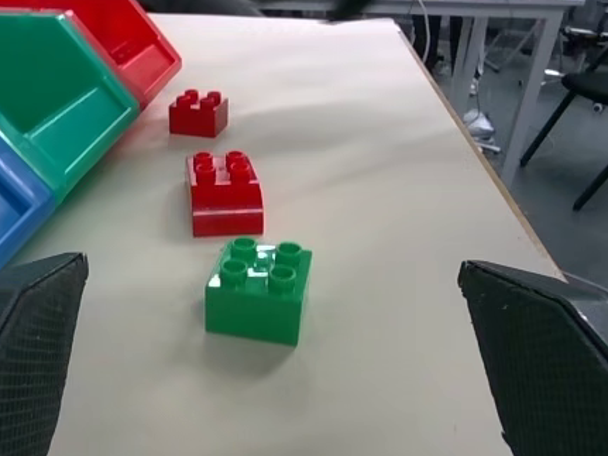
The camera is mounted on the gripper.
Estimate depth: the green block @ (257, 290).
18.4 centimeters.
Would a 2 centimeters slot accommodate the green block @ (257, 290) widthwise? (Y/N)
N.
